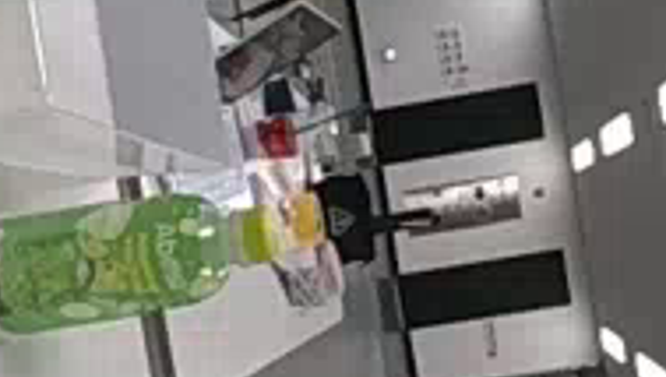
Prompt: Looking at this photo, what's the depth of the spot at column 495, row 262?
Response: About 24.0 feet

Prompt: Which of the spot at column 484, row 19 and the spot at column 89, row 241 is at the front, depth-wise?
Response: The spot at column 89, row 241

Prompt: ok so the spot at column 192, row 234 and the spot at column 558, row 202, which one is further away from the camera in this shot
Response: The spot at column 558, row 202

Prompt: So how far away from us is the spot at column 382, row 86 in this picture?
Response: About 24.6 feet

